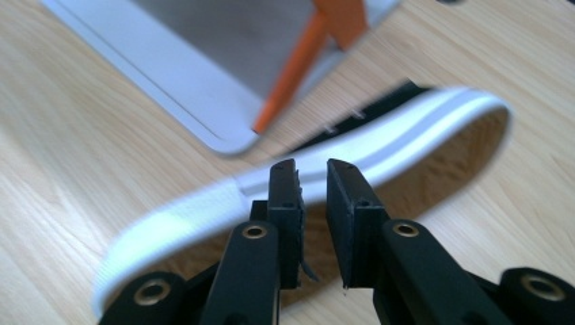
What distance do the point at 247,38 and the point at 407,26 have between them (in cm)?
15.3

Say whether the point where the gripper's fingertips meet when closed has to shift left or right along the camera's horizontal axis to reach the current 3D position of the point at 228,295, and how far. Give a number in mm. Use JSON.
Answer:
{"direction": "left", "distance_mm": 19}

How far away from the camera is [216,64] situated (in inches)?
9.52

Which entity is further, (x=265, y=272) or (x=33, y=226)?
(x=33, y=226)

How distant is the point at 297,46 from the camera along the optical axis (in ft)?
0.560

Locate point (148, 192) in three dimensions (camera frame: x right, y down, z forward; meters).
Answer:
(-0.097, 0.021, 0.205)

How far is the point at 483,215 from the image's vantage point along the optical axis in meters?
0.221

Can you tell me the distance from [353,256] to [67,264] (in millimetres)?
195

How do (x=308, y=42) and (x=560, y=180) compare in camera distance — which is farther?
(x=560, y=180)

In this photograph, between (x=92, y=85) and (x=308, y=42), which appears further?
(x=92, y=85)

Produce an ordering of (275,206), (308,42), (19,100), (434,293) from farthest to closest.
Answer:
(19,100) > (308,42) > (275,206) > (434,293)

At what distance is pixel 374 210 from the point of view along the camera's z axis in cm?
7.4

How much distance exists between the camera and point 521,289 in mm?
55

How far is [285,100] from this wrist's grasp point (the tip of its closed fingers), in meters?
0.105

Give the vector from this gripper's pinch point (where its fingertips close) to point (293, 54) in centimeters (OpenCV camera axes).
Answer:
(-0.5, -7.0, 6.1)

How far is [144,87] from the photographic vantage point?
23.1 centimetres

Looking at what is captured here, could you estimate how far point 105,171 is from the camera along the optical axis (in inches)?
8.18

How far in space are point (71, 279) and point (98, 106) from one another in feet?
0.407

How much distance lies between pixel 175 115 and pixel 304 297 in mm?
159

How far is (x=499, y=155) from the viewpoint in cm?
24.0

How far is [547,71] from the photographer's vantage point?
0.904 feet

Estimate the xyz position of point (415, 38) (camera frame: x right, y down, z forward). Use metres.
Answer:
(0.121, -0.116, 0.276)

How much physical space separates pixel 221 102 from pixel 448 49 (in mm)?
215

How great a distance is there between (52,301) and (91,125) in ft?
0.393

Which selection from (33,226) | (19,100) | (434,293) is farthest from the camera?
(19,100)

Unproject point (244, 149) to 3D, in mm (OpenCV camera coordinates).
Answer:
(-31, -9, 217)

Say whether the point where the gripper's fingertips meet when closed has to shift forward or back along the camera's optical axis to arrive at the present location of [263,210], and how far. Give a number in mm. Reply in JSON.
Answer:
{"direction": "back", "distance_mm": 24}
